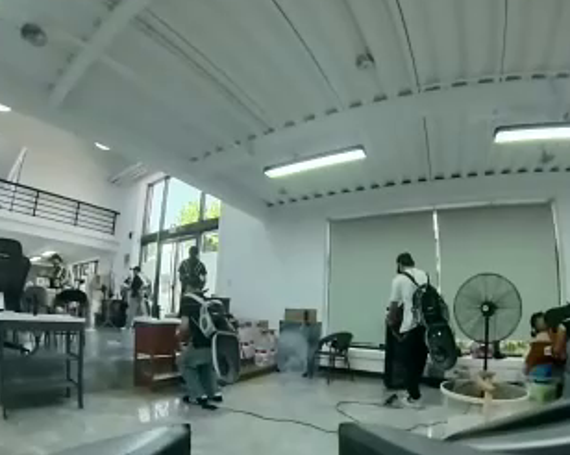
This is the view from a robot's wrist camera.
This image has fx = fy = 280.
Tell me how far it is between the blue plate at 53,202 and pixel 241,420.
I don't see any blue plate in this image.

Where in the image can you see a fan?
485,306

